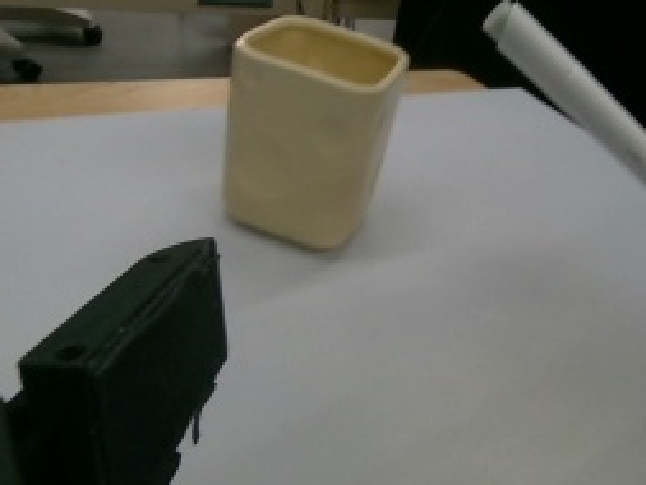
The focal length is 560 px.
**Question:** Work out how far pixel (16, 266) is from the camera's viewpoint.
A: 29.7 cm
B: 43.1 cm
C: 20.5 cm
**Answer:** A: 29.7 cm

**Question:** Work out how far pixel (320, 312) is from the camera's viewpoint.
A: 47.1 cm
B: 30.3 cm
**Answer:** B: 30.3 cm

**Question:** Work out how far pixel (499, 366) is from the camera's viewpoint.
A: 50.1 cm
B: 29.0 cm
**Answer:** B: 29.0 cm

